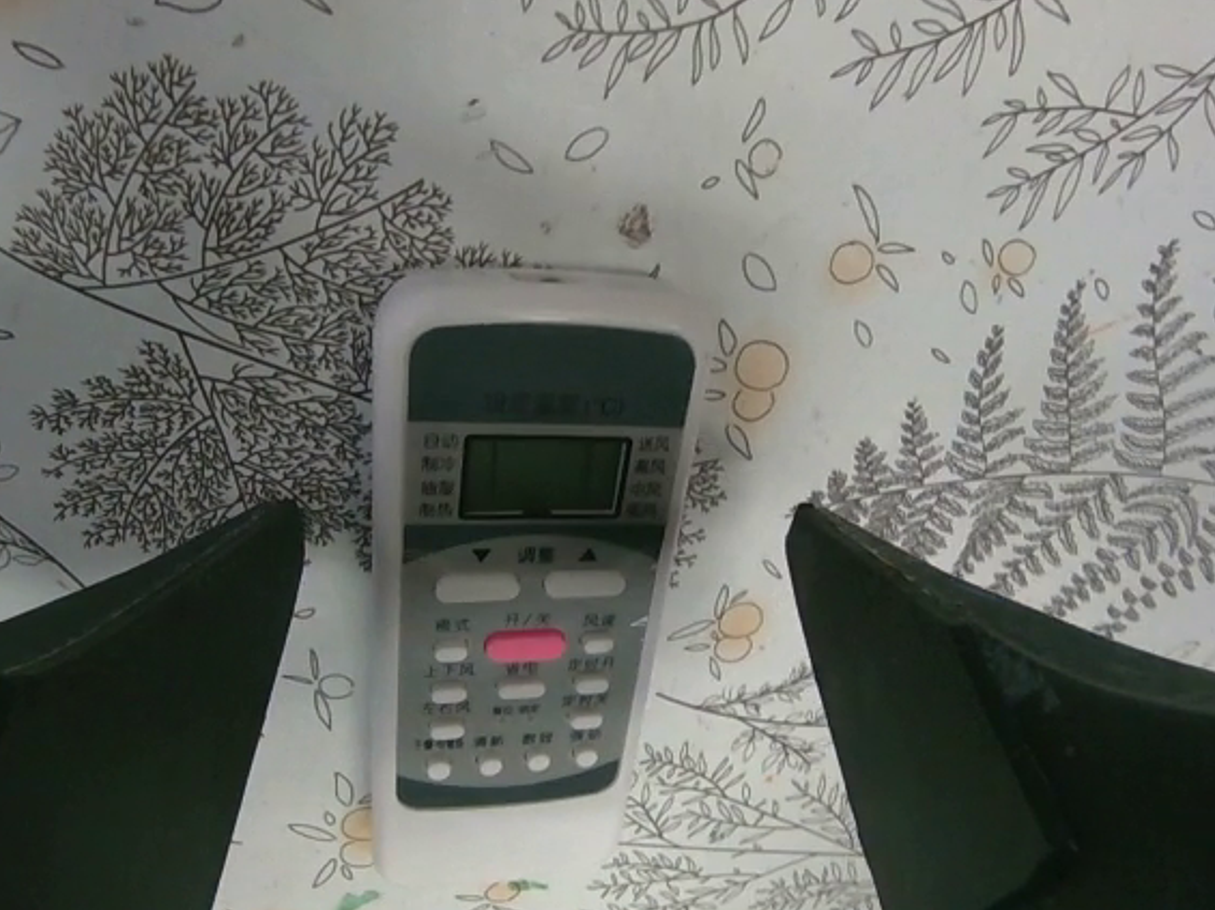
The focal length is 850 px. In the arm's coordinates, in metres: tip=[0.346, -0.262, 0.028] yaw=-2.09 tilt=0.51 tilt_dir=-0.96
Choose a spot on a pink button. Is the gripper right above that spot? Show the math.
Pink button: at (515, 644)
Going straight down, the gripper lands at: (545, 527)
Gap right in the image ≈ -0.007 m
Gap up in the image ≈ -0.020 m
Image right, in the arm's axes = (cos(yaw), sin(yaw)) = (cos(-2.09), sin(-2.09)) = (-0.496, -0.868)
Image up, in the arm's axes = (-sin(yaw), cos(yaw)) = (0.868, -0.496)
Move = gap right × image right + gap up × image up = -0.007 × (-0.496, -0.868) + (-0.020) × (0.868, -0.496) = (-0.014, 0.016) m
Target = tip + move = (0.346, -0.262) + (-0.014, 0.016) = (0.332, -0.246) m
Distance to move = √((-0.014)² + 0.016²) = 0.021 m
Lined up (within 0.02 m)? 0.021 ≥ 0.02, so no
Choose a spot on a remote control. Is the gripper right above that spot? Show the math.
Remote control: at (534, 390)
Going straight down, the gripper lands at: (545, 527)
Gap right in the image ≈ -0.002 m
Gap up in the image ≈ 0.029 m
Image right, in the arm's axes = (cos(yaw), sin(yaw)) = (cos(-2.09), sin(-2.09)) = (-0.496, -0.868)
Image up, in the arm's axes = (-sin(yaw), cos(yaw)) = (0.868, -0.496)
Move = gap right × image right + gap up × image up = -0.002 × (-0.496, -0.868) + 0.029 × (0.868, -0.496) = (0.026, -0.013) m
Target = tip + move = (0.346, -0.262) + (0.026, -0.013) = (0.372, -0.275) m
Distance to move = √(0.026² + (-0.013)²) = 0.029 m
Lined up (within 0.02 m)? 0.029 ≥ 0.02, so no
